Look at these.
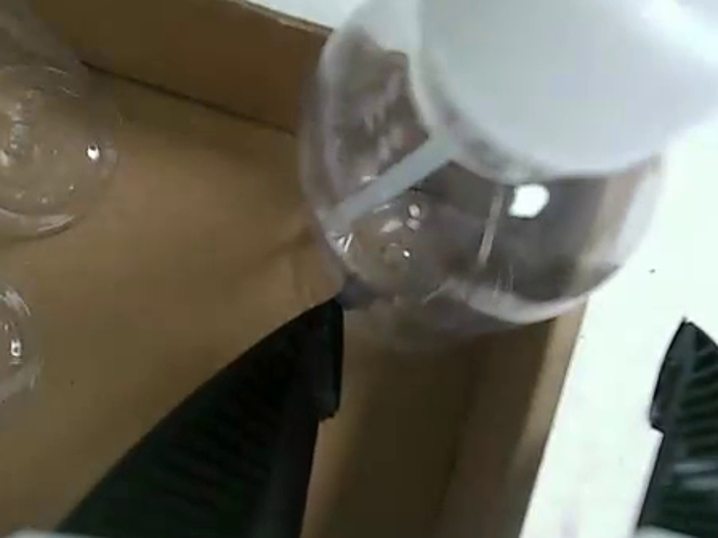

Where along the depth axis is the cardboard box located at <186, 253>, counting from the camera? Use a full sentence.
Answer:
The scene depth at the cardboard box located at <186, 253> is 7.6 inches.
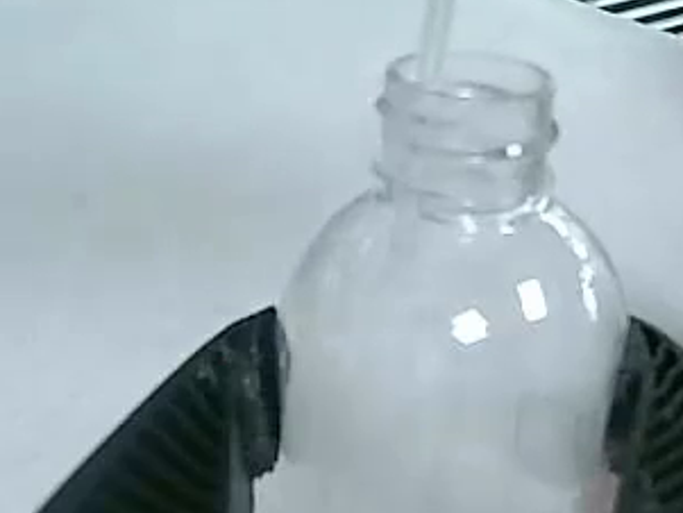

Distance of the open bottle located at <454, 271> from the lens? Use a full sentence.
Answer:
The camera is separated from the open bottle located at <454, 271> by 4.5 inches.
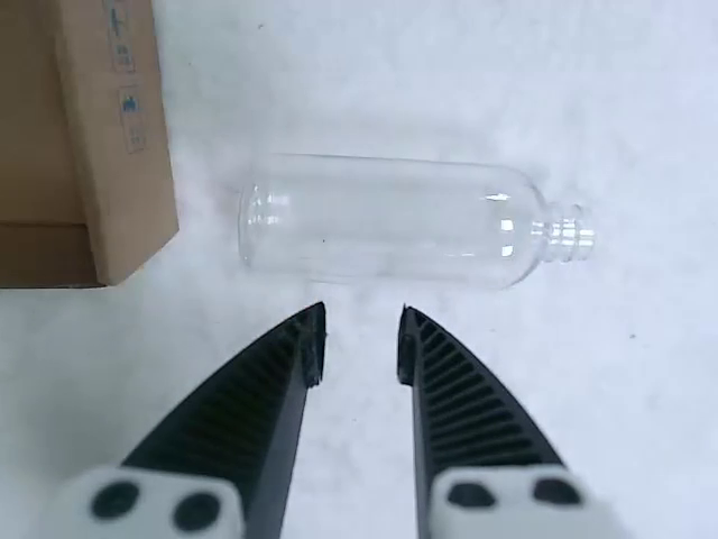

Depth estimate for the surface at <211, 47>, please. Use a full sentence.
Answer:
Judging by eye, the surface at <211, 47> is 7.2 inches from the camera.
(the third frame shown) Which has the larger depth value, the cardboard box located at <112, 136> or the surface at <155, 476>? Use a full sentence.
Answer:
Between the cardboard box located at <112, 136> and the surface at <155, 476>, the one lying at greater depth is the cardboard box located at <112, 136>.
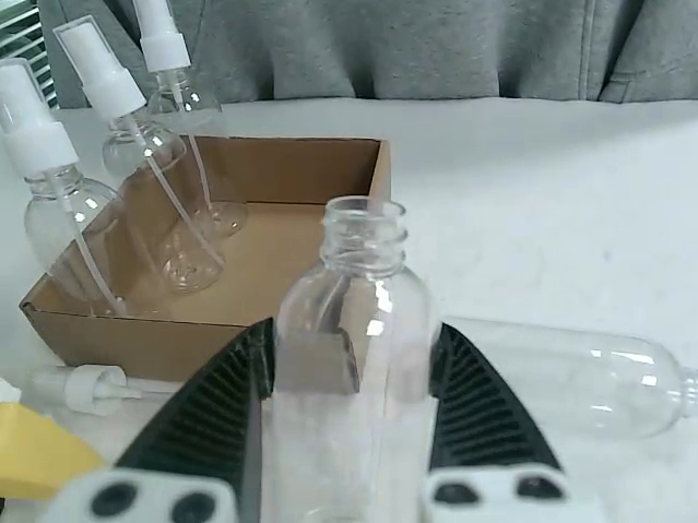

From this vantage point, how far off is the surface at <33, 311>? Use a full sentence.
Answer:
The surface at <33, 311> lies at roughly 9.3 inches from the camera.
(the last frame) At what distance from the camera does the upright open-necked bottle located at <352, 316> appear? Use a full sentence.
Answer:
Seen from the camera, the upright open-necked bottle located at <352, 316> lies at a depth of 4.6 inches.
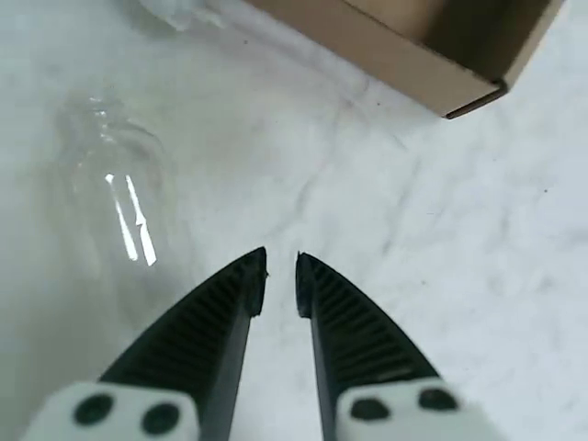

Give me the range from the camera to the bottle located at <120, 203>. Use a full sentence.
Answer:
The image puts the bottle located at <120, 203> at a depth of 7.3 inches.
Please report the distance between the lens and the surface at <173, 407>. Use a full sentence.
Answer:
The image puts the surface at <173, 407> at a depth of 2.9 inches.
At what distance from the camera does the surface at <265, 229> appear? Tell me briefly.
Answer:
The surface at <265, 229> is at a depth of 7.5 inches.
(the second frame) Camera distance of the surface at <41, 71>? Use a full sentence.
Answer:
The camera is separated from the surface at <41, 71> by 18.8 inches.
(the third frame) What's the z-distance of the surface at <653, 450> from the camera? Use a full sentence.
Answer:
Along the camera's viewing axis, the surface at <653, 450> is 8.9 inches out.
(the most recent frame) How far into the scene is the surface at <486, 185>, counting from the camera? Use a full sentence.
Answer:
From the lens, the surface at <486, 185> is about 7.6 inches away.
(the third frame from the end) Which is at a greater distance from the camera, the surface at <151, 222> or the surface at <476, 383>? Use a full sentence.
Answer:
Between the surface at <151, 222> and the surface at <476, 383>, the one lying at greater depth is the surface at <151, 222>.
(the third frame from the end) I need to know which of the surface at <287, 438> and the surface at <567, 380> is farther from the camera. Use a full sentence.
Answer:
As for the surface at <287, 438> and the surface at <567, 380>, the farther away is the surface at <567, 380>.
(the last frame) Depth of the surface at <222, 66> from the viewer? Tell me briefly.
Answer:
The scene depth at the surface at <222, 66> is 7.3 inches.
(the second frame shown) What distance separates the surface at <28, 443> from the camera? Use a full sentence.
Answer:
The surface at <28, 443> appears at a camera distance of 10.8 inches.
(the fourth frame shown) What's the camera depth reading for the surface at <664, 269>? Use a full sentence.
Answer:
From the lens, the surface at <664, 269> is about 12.0 inches away.
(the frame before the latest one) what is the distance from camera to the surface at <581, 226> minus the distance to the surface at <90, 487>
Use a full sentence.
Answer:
From the camera, the surface at <581, 226> is more distant than the surface at <90, 487> by 10.5 inches.
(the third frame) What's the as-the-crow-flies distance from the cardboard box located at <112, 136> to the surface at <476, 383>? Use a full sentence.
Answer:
In the real scene, the cardboard box located at <112, 136> and the surface at <476, 383> are separated by 4.8 inches, point to point.
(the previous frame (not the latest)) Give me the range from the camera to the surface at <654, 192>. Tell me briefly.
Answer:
The depth of the surface at <654, 192> is 14.2 inches.
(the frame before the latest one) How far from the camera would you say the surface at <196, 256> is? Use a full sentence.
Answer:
Along the camera's viewing axis, the surface at <196, 256> is 13.1 inches out.
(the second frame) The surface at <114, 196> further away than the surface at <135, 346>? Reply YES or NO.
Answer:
YES
